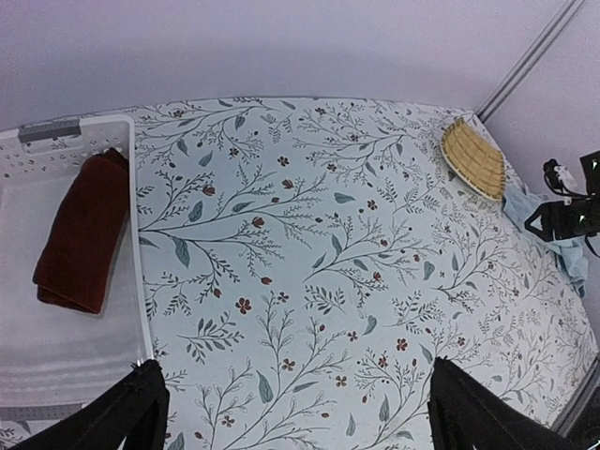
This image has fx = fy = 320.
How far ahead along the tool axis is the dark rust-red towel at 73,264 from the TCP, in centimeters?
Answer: Around 14.1 centimeters to go.
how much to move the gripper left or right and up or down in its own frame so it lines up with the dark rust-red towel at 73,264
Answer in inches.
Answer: It's 8.2 inches to the left and 2.2 inches down.
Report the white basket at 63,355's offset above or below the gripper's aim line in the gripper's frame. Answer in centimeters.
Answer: The up/down offset of the white basket at 63,355 from the tool axis, in the end effector's frame, is 14.1 centimeters down.
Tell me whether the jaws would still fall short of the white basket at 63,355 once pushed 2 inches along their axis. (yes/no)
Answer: Yes
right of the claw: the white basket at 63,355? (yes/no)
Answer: No
